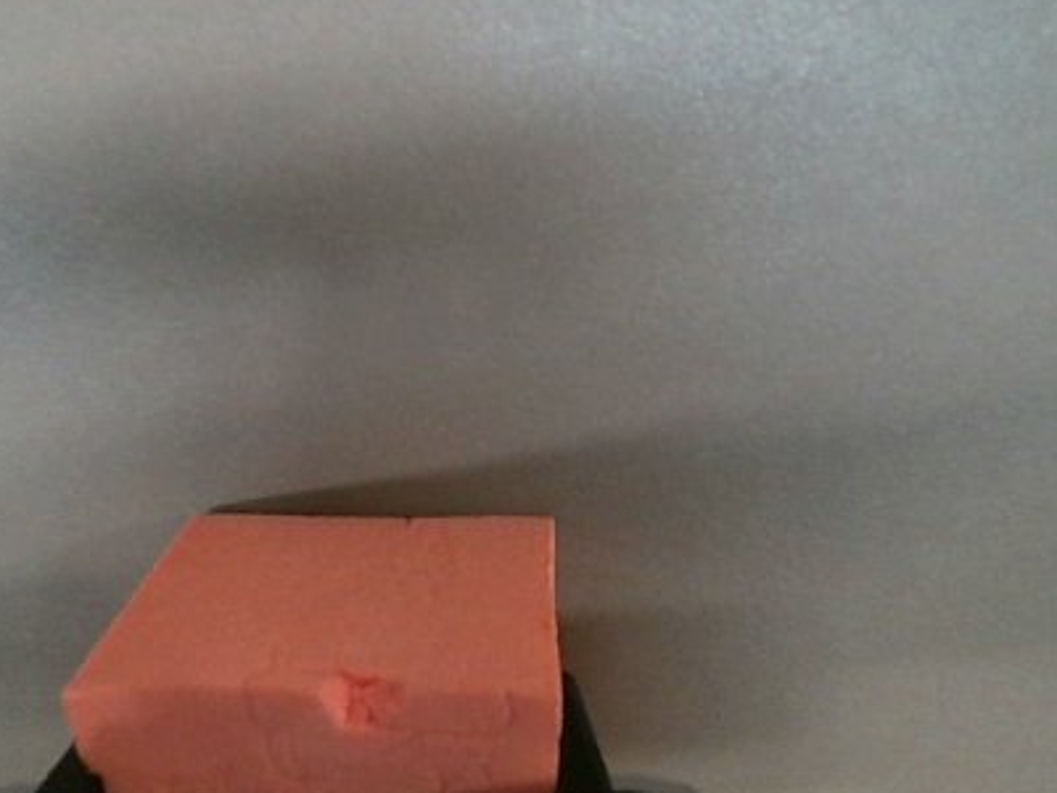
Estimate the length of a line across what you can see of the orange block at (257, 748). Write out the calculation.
Real size ≈ 5.8 cm
Opposite edges: (80, 748), (556, 748)
Size in pixels = 556 − 80 = 476 px
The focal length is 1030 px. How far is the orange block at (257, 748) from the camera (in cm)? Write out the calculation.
Distance = focal length × real size / size in pixels = 1030 × 5.8 / 476 = 12.6 cm
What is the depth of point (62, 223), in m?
0.171
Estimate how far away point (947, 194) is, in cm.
15.4
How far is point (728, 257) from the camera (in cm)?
16.0
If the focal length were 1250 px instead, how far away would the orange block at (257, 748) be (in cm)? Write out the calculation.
Distance = focal length × real size / size in pixels = 1250 × 5.8 / 476 = 15.2 cm
